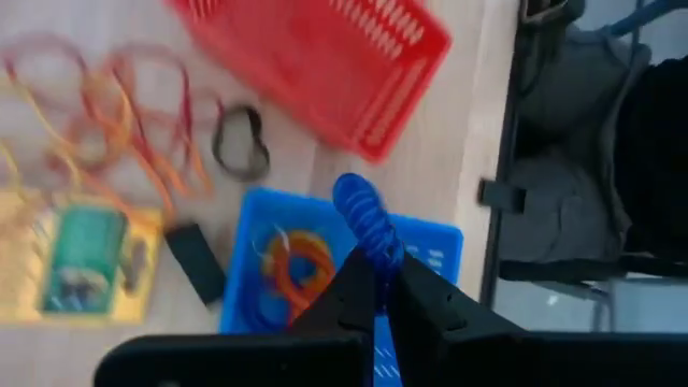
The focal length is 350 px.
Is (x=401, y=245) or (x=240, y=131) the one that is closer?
(x=401, y=245)

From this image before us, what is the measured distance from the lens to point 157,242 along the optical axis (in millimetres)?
213

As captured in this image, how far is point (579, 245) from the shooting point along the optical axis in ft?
2.139

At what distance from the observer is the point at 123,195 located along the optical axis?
209 mm

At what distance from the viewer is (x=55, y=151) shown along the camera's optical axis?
0.636 ft

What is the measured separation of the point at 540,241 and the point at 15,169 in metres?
0.687

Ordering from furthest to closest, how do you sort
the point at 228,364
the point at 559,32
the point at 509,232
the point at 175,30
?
the point at 509,232 > the point at 559,32 > the point at 175,30 > the point at 228,364

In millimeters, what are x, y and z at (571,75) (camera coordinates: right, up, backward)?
(439, 237, -674)

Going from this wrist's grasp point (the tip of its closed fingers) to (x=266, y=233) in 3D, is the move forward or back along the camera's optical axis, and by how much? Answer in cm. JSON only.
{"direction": "forward", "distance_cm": 12.8}

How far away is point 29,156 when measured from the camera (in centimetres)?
18.9

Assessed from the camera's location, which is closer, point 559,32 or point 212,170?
point 212,170

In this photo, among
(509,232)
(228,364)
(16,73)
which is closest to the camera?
(228,364)

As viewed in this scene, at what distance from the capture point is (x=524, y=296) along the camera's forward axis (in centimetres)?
128.1

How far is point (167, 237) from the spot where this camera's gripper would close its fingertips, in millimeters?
155

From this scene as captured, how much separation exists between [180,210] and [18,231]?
7.8 cm

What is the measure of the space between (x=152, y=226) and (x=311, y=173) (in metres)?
0.111

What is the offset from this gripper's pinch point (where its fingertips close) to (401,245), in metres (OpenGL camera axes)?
(0.005, 0.006, 0.013)

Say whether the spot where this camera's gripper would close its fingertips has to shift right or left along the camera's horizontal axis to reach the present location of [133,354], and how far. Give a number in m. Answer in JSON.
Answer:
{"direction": "left", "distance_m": 0.032}

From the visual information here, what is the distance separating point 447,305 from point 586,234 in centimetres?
71.3

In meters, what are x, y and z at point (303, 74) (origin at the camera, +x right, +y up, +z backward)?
(-0.032, 0.090, -0.257)

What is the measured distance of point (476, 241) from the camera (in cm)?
33.1

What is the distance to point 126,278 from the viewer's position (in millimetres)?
204

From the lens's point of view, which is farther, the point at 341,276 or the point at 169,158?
the point at 169,158

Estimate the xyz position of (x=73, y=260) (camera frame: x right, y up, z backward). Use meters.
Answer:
(-0.152, -0.035, -0.191)

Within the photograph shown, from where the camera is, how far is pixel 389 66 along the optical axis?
0.909ft

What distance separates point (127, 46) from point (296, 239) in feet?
0.525

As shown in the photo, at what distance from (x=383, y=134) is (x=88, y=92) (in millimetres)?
179
